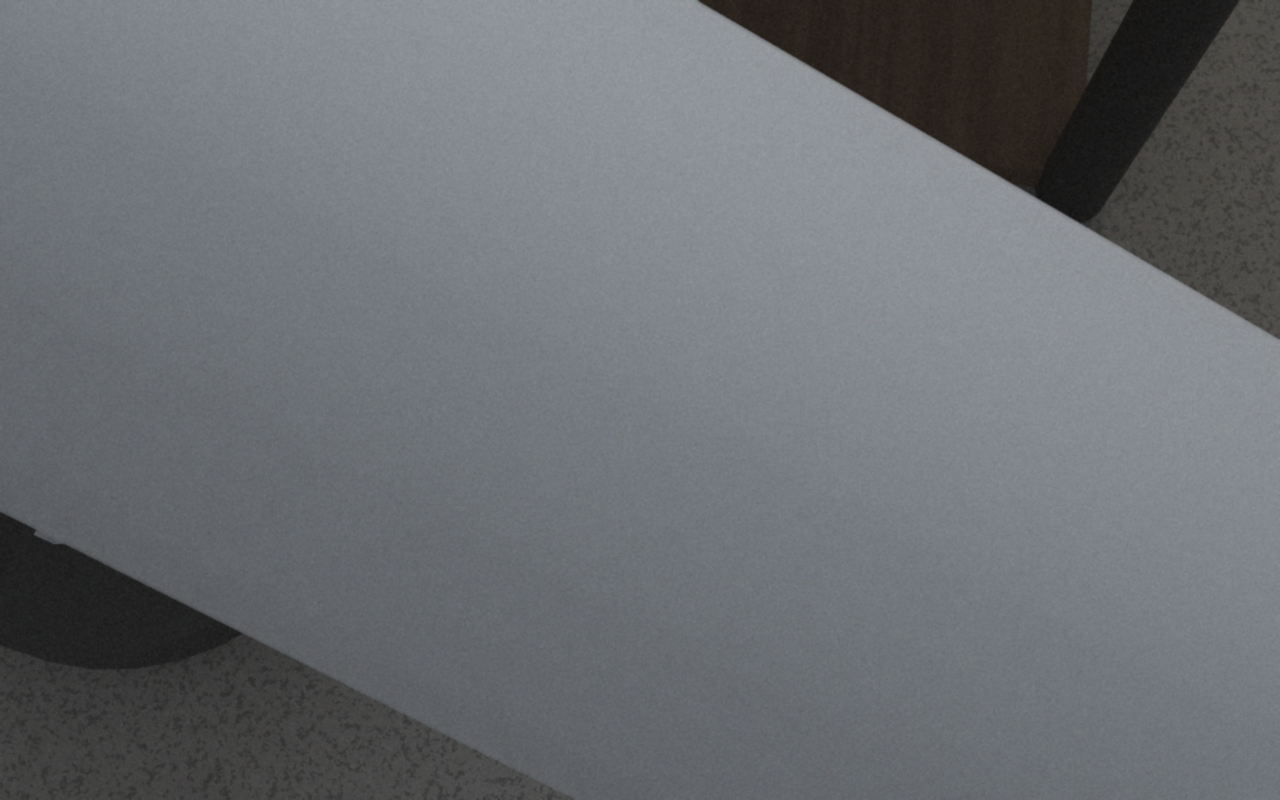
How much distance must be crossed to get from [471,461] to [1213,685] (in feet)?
0.228

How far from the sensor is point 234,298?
0.146m

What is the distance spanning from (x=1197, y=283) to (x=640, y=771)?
1.242 feet

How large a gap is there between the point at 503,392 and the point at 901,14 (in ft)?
1.278

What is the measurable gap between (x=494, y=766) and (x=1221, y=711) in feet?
1.091

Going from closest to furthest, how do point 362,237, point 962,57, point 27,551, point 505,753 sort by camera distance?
point 362,237, point 505,753, point 27,551, point 962,57

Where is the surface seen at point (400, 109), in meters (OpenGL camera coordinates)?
(-0.020, 0.024, -0.148)

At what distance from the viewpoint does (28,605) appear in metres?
0.448

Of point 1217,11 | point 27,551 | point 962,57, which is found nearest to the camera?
point 1217,11

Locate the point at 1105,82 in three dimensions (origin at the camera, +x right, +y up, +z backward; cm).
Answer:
(11.4, 7.8, -43.2)

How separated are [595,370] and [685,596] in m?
0.022

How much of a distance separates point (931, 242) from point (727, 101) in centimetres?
2.3

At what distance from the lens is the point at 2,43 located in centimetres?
14.1

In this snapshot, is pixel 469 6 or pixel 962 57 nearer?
pixel 469 6

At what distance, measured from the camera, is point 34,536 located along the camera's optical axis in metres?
0.452

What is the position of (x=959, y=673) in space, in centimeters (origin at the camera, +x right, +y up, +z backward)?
(2.8, -2.4, -15.6)

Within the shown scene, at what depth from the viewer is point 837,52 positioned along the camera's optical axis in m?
0.509

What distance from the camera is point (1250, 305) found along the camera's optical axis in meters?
0.501

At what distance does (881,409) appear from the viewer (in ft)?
0.507

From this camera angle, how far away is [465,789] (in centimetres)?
46.9

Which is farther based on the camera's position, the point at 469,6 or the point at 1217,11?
the point at 1217,11

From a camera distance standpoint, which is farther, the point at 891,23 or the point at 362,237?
the point at 891,23

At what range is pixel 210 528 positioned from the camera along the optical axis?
158 millimetres
